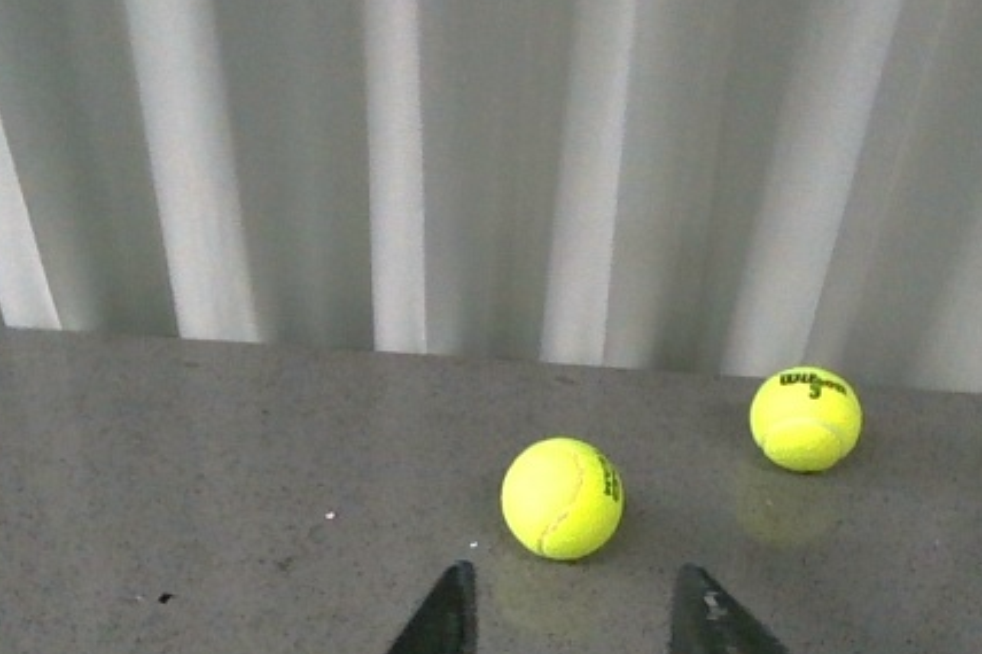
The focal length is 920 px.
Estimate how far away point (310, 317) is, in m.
0.742
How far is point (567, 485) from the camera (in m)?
0.487
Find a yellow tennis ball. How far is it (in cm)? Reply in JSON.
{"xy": [563, 487], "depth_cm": 48.8}
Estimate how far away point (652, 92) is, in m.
0.604
